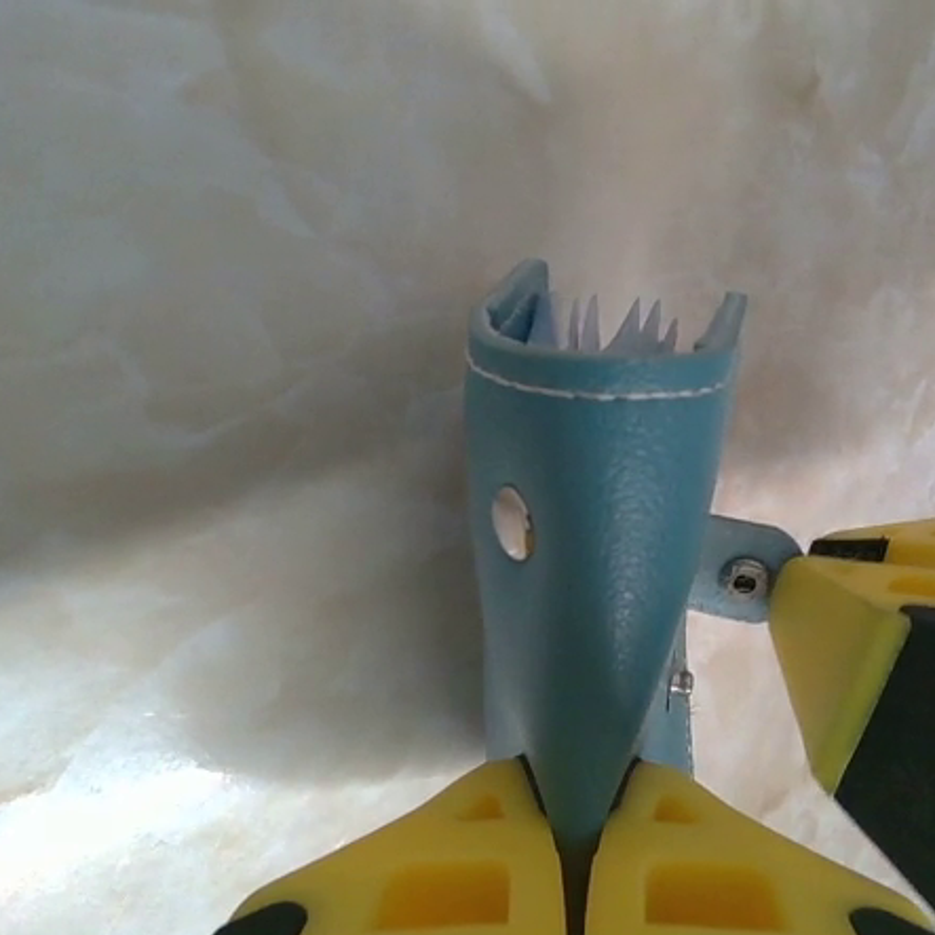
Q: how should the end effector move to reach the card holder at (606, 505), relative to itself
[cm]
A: right by 0.2, up by 4.2, back by 0.6
